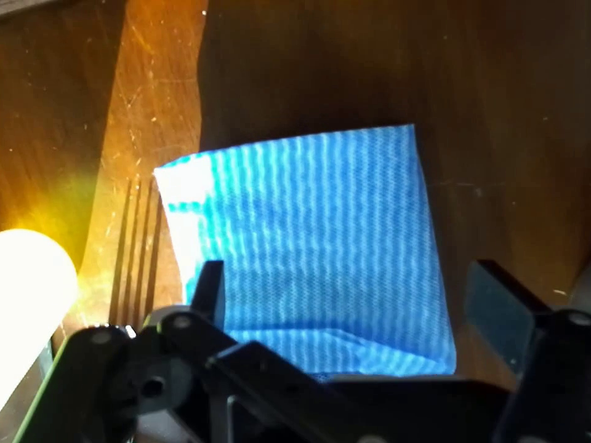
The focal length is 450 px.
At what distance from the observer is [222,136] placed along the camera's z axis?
0.235 meters

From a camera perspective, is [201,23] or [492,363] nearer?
[201,23]

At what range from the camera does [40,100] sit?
22.8cm

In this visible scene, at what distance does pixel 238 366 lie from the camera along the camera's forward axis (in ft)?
0.294

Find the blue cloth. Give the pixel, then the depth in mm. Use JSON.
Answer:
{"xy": [321, 234], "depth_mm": 240}

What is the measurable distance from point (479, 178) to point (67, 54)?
0.221 m

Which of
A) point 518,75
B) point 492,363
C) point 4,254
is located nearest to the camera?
point 4,254

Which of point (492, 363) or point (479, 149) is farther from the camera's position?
point (492, 363)

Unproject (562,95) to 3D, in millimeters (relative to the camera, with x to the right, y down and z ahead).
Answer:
(130, -62, 232)

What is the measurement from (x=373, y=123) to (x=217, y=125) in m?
0.081

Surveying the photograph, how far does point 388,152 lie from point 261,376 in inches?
6.41

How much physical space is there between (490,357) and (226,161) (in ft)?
0.626

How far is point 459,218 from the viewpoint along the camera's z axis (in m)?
0.248

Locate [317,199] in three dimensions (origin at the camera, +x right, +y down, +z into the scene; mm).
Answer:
(11, -12, 234)

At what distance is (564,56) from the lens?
226mm

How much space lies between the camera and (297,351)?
24.5 cm

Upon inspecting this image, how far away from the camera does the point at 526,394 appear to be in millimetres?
85

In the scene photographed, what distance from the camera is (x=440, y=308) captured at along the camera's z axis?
0.249 m
